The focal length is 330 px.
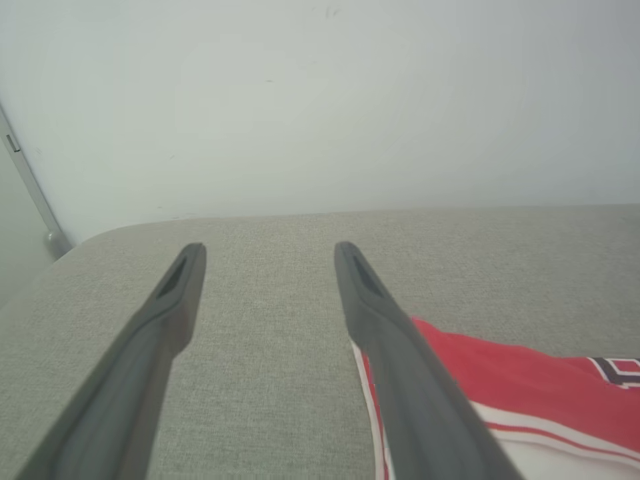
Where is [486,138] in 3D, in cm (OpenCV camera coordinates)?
(28.6, -17.7, 58.6)

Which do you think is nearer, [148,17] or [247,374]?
[247,374]

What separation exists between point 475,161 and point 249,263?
46.9cm

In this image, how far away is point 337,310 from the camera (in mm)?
282

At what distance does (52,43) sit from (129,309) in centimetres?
54.8

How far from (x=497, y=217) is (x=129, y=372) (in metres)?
0.444

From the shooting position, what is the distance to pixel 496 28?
0.498 meters

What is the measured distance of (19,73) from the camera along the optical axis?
1.721 feet

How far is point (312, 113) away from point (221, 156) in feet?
0.631

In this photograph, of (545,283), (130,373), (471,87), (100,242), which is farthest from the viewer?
(471,87)

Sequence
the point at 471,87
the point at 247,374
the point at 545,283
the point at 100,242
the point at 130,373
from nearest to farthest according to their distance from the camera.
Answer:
the point at 130,373 → the point at 247,374 → the point at 545,283 → the point at 100,242 → the point at 471,87

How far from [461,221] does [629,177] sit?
45.1 cm

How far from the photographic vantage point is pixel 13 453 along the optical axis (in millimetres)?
186

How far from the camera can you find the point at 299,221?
44.0cm

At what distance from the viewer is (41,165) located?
0.624 metres

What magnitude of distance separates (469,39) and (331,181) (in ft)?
1.023

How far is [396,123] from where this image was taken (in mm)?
573

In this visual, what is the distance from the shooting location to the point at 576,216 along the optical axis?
1.348 feet

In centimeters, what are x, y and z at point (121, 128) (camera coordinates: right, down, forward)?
(-38.5, -21.8, 58.3)

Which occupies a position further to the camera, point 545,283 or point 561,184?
point 561,184

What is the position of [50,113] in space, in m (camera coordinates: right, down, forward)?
(-0.529, -0.250, 0.564)

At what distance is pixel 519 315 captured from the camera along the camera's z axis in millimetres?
271

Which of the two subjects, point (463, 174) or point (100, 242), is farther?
point (463, 174)
